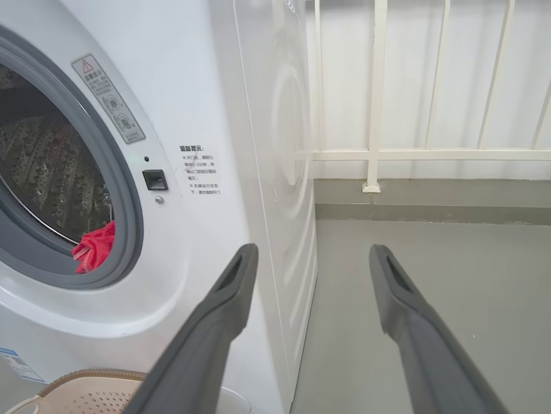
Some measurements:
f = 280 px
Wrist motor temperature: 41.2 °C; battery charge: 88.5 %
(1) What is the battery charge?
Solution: The battery charge is 88.5 %.
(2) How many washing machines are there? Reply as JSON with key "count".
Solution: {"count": 1}
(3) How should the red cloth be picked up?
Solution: Pinch a fold and pull gently.
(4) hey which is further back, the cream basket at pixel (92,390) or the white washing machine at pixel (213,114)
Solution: cream basket
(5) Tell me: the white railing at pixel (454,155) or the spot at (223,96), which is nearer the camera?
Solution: spot at (223,96)
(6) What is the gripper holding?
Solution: The gripper isn't holding anything.
